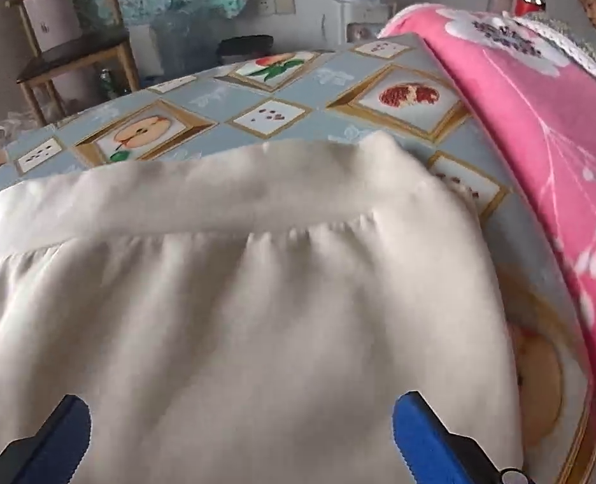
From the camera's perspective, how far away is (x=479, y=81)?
40.9 centimetres

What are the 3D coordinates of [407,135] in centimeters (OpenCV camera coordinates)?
(9.7, -9.4, 32.6)

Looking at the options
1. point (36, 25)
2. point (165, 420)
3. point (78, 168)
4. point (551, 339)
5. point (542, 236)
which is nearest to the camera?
point (165, 420)

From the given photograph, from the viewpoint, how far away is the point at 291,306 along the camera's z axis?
0.197m

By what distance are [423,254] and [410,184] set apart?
0.186 feet

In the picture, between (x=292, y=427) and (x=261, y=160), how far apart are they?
18.7cm

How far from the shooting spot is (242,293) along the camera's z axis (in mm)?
201

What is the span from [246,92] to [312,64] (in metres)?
0.094

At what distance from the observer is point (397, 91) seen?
0.386 metres

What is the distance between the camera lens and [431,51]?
0.478m

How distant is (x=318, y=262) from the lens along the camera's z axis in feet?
0.714

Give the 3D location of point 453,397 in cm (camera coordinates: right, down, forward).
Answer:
(6.8, 6.3, 14.8)

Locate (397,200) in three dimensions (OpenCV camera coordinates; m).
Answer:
(0.065, -0.027, 0.249)

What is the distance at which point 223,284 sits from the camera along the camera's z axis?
203 millimetres

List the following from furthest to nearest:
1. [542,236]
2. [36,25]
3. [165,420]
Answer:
1. [36,25]
2. [542,236]
3. [165,420]

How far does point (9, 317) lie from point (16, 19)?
1858mm

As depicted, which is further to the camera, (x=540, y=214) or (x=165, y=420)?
(x=540, y=214)

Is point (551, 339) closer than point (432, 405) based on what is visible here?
No

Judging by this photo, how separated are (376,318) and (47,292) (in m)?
0.176

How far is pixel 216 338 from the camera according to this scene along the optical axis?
177mm

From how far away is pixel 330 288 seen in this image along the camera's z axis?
207 millimetres

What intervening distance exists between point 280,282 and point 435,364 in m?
0.090

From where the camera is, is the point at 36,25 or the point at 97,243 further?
the point at 36,25
